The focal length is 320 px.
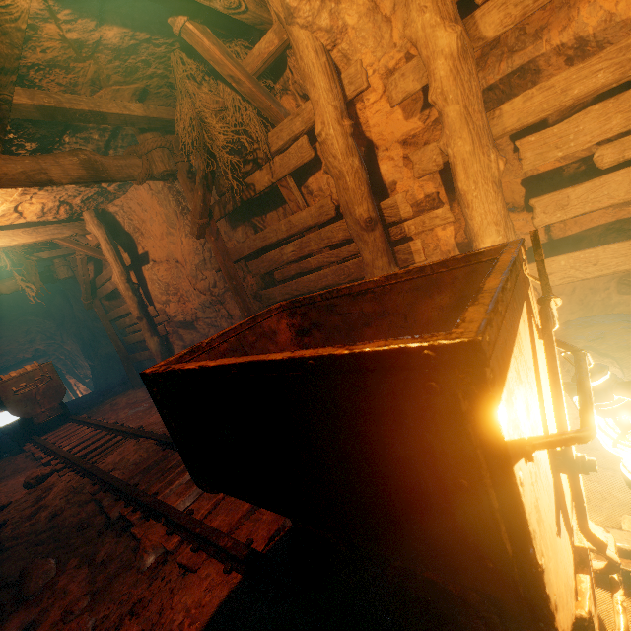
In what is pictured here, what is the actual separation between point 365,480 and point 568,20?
357 centimetres

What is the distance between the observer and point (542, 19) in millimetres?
2479

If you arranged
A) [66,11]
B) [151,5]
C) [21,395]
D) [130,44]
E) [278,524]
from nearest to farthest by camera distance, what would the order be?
[278,524] < [66,11] < [151,5] < [130,44] < [21,395]

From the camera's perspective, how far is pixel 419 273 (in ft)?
5.07

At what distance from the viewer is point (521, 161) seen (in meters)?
2.63

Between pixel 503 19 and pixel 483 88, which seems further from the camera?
pixel 483 88

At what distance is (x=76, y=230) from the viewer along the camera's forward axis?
7.00 metres

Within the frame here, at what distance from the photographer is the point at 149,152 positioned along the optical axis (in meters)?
4.41

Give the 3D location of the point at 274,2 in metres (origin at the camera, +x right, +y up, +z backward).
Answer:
(-0.38, 2.92, -2.94)

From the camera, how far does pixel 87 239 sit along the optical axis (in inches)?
328

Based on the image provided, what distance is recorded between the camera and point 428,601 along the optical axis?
1.07 m

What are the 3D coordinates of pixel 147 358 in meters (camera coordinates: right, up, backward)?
(-4.57, -1.17, -8.59)

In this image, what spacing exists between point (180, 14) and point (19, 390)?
7.61m

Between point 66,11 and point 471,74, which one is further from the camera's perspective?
point 66,11

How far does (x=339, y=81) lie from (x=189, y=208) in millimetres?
3820

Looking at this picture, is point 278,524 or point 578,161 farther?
point 578,161

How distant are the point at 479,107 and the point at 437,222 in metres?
0.97

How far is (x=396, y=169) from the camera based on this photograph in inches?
137

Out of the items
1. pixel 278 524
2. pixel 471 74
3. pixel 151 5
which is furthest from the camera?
pixel 151 5

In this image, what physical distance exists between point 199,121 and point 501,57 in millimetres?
3076

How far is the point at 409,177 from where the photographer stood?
347 cm

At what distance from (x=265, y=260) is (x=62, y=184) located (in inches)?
101

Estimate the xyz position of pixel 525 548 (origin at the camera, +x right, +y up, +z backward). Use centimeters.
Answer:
(43, -48, -65)
